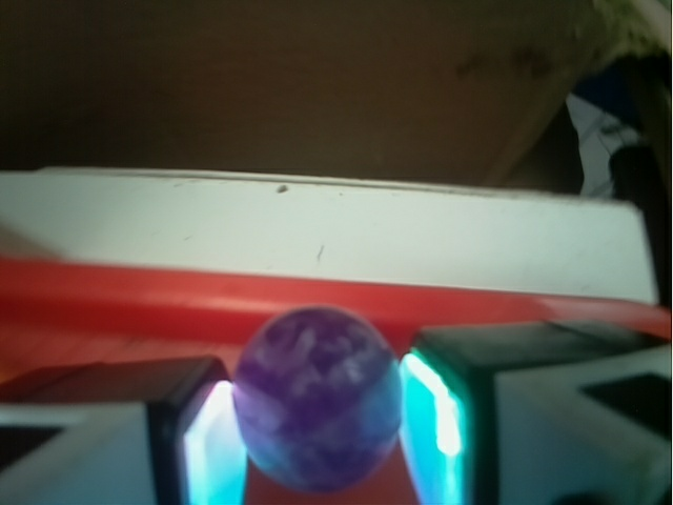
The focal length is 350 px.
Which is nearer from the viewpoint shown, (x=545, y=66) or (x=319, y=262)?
(x=319, y=262)

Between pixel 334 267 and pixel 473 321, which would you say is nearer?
pixel 473 321

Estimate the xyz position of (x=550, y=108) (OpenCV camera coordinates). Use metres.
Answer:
(0.110, -0.071, 0.156)

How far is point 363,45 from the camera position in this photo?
0.409 ft

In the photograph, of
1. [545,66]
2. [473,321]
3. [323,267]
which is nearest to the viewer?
[473,321]

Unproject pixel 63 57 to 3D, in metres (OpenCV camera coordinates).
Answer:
(-0.092, -0.072, 0.113)

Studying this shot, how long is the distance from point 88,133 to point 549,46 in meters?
0.196

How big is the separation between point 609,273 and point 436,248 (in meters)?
0.060

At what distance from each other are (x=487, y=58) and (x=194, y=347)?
5.94 inches

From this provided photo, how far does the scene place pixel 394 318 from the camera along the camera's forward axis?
86mm

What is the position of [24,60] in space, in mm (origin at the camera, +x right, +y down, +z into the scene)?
(-106, -71, 111)

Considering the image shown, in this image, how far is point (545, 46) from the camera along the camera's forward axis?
0.128m

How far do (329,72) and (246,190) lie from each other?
5.9 centimetres

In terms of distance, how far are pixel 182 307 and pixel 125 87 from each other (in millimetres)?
98

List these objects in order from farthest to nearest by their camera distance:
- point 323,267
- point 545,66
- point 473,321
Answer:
point 545,66
point 323,267
point 473,321

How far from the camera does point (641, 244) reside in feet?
0.373

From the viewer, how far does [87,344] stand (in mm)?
99

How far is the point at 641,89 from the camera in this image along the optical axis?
0.154 m

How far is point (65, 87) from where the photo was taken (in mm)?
125

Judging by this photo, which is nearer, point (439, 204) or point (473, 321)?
point (473, 321)

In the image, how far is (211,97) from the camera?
13.9cm

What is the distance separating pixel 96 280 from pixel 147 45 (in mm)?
85

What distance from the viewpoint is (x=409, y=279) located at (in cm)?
10.9
